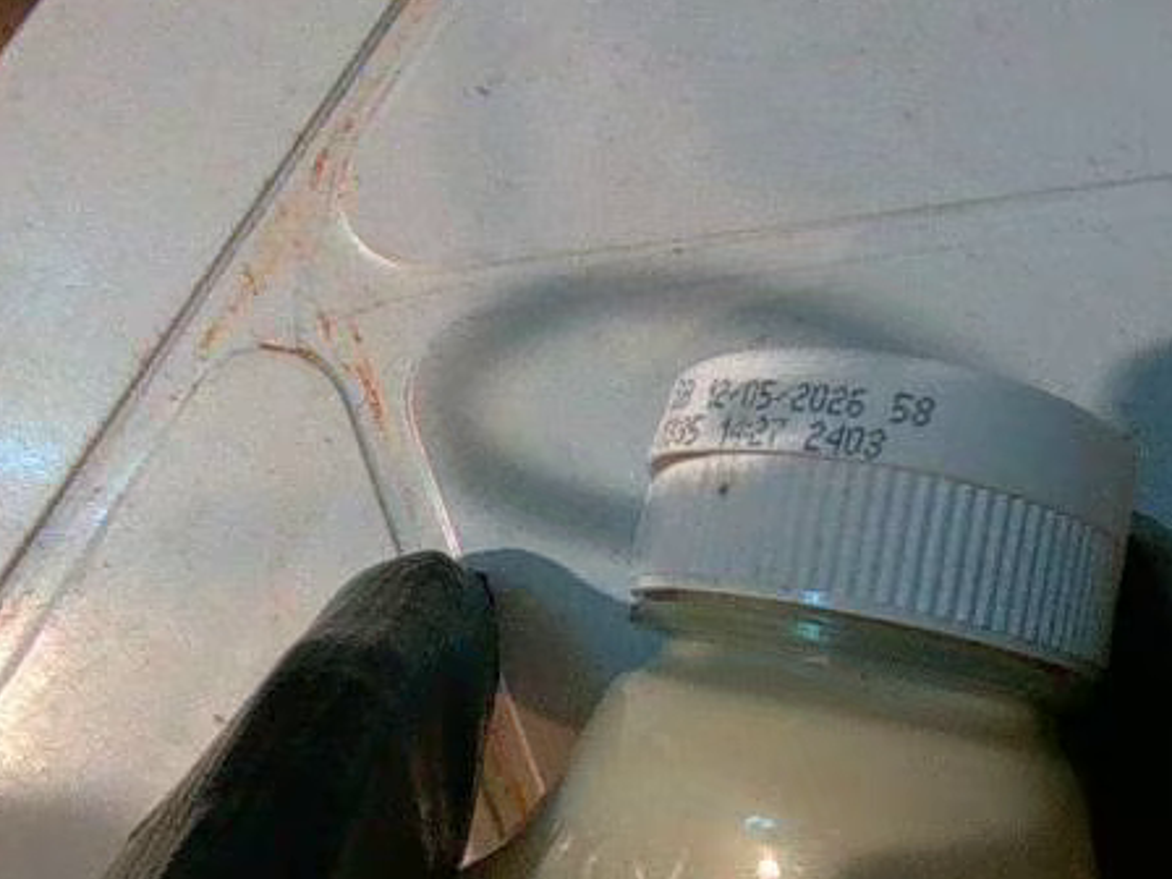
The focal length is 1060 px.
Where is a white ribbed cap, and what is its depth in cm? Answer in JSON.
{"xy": [893, 487], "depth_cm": 7.2}
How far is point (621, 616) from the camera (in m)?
0.104
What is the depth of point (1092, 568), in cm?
7.5
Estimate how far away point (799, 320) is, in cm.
10.9
